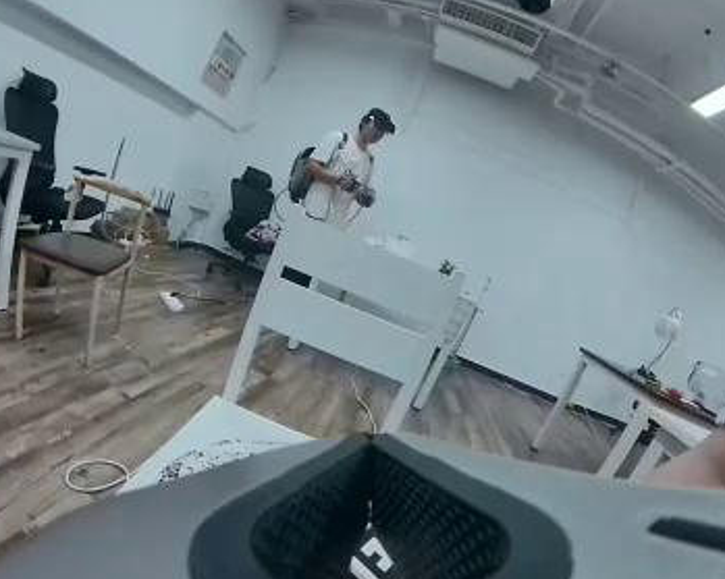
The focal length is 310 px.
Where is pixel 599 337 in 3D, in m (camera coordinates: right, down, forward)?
(2.622, 0.542, 2.947)

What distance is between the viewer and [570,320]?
9.802ft

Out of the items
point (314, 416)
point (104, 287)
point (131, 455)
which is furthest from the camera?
point (104, 287)

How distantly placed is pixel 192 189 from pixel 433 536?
12.233 feet

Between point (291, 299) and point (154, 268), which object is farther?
point (154, 268)

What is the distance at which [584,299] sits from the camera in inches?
115.77

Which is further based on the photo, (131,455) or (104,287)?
(104,287)

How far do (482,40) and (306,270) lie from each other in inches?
114.56

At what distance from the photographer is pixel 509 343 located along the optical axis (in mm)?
3111

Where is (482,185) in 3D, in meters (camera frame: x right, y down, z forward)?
(1.239, -1.073, 2.998)

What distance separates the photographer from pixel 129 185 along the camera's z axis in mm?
2385

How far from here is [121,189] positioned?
1.172 meters

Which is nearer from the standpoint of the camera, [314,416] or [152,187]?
[314,416]

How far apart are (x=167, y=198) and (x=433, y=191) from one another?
2.689m

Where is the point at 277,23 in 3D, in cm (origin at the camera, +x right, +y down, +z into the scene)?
(-100.0, -306.2, 288.4)

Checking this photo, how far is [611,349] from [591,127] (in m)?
2.498

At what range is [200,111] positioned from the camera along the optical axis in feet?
8.879

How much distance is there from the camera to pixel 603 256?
285.8 centimetres

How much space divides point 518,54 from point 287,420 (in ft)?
10.629

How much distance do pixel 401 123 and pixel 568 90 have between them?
66.72 inches

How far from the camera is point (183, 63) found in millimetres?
2152

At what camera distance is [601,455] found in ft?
6.752

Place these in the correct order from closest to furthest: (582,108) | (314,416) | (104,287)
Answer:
(314,416), (104,287), (582,108)
